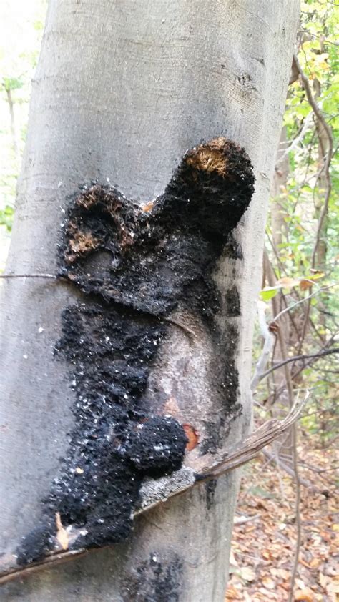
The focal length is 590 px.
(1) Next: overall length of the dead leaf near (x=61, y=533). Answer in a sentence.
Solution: Physically, the dead leaf near (x=61, y=533) is about 4.3 cm in length.
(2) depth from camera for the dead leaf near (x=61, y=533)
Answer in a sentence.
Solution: The dead leaf near (x=61, y=533) is at a depth of 68.2 cm.
